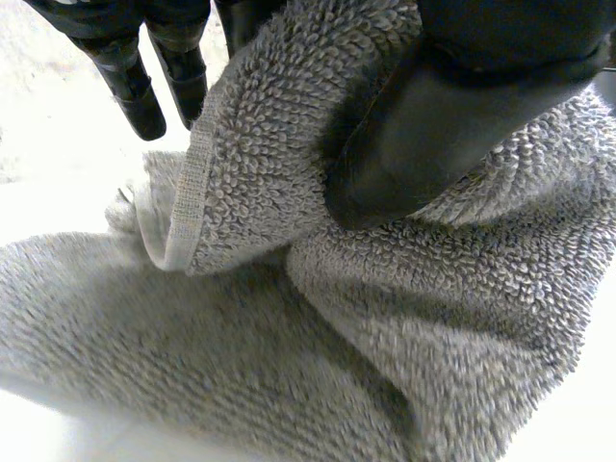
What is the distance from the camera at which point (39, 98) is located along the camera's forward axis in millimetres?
564

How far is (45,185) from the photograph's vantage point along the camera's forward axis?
0.544m

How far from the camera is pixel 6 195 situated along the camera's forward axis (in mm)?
488

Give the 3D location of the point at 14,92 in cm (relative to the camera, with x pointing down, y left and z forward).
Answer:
(-20.3, 42.1, 53.7)

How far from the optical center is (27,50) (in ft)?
1.781

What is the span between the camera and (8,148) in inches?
21.18

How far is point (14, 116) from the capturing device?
0.541 m

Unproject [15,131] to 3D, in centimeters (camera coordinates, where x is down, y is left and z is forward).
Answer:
(-14.9, 42.5, 54.3)

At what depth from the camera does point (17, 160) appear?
0.550 metres

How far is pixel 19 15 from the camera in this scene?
530 mm

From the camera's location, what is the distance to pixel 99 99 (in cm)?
64.3
